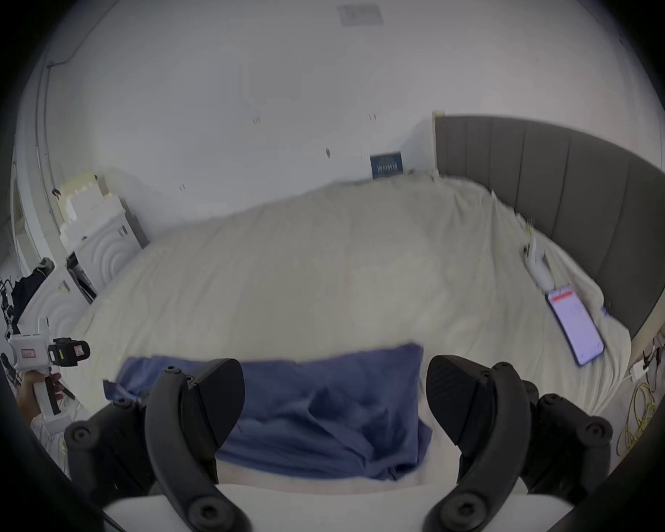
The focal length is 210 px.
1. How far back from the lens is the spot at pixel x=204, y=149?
0.964 meters
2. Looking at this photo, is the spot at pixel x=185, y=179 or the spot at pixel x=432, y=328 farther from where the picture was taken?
the spot at pixel x=185, y=179
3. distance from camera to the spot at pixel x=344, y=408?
0.225 meters
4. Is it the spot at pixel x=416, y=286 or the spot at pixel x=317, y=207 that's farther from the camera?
the spot at pixel x=317, y=207
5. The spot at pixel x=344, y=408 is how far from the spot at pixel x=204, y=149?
1.390 meters
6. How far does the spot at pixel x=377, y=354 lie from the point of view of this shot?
0.280 meters
